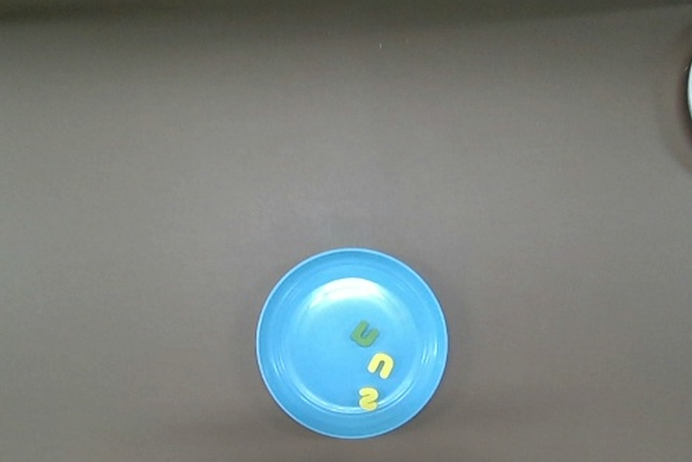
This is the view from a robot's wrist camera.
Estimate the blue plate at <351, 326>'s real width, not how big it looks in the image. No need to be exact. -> Looks like 20 cm.
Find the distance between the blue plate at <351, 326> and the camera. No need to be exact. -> Estimated at 58 cm.
